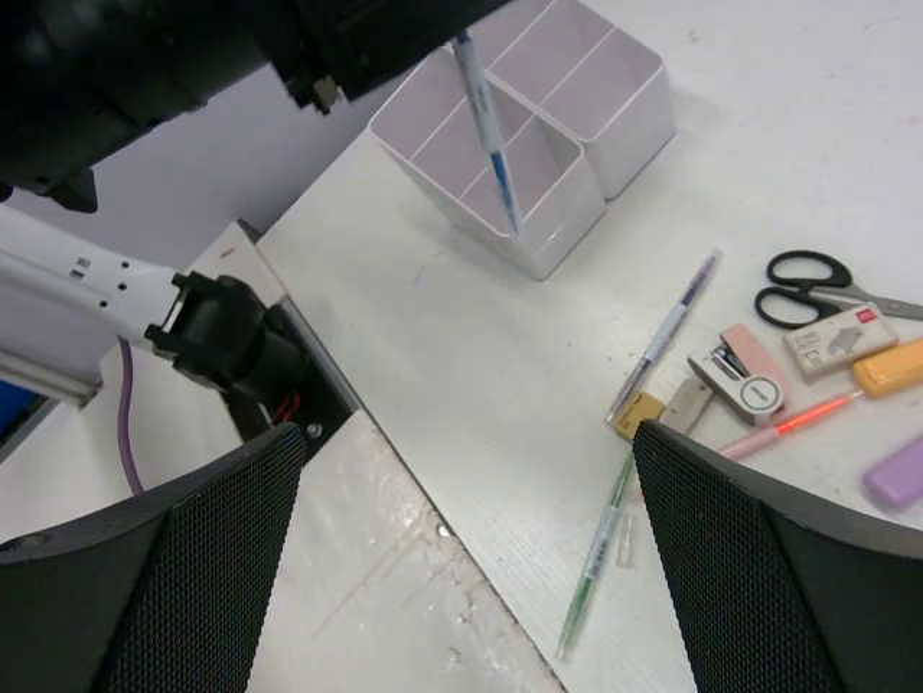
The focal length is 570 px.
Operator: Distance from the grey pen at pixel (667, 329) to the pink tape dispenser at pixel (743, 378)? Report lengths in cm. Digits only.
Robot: 6.8
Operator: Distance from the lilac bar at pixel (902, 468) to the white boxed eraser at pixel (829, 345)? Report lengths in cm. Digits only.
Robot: 8.0
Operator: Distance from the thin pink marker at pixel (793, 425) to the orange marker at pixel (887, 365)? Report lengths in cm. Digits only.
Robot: 6.0
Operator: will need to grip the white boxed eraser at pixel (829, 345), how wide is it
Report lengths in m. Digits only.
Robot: 0.030
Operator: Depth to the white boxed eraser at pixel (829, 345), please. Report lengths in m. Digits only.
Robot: 0.343
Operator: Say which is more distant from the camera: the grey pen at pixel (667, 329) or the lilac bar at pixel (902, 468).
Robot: grey pen
